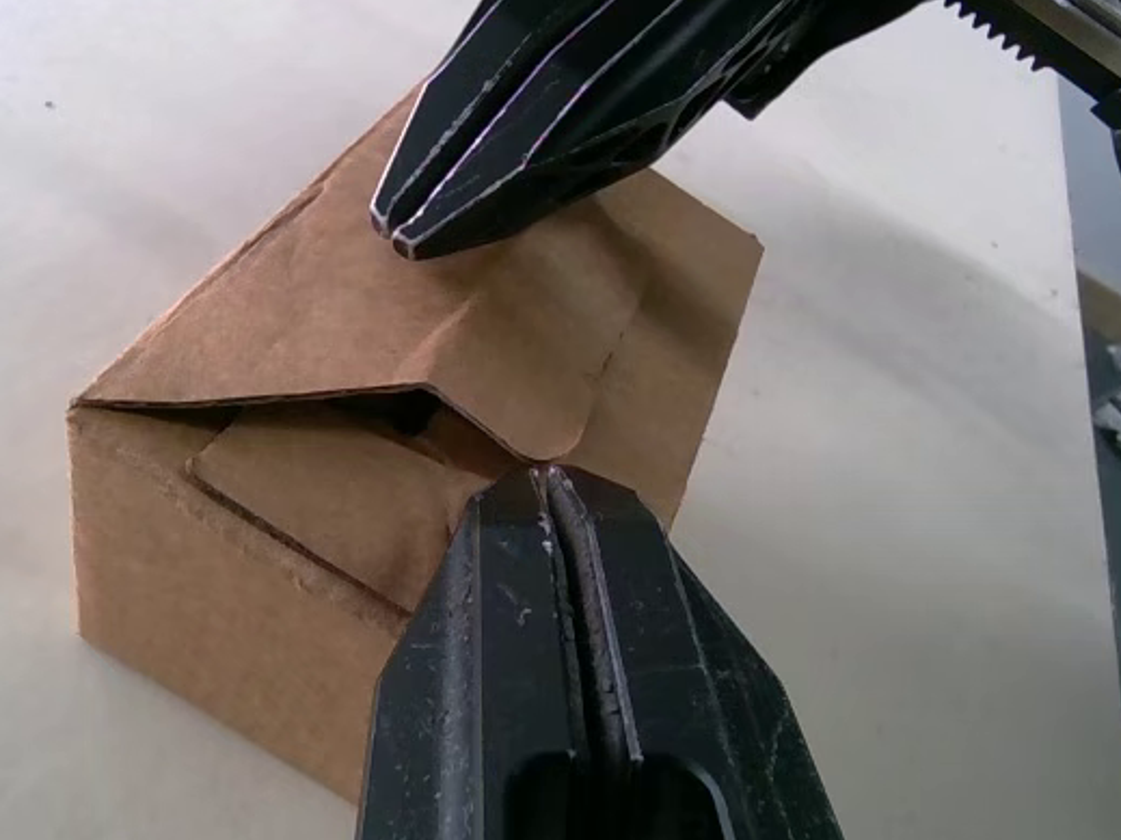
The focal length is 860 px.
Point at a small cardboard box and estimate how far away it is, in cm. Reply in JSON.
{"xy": [281, 452], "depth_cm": 9.9}
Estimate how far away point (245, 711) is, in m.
0.122
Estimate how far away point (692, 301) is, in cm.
13.4
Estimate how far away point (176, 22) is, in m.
0.239
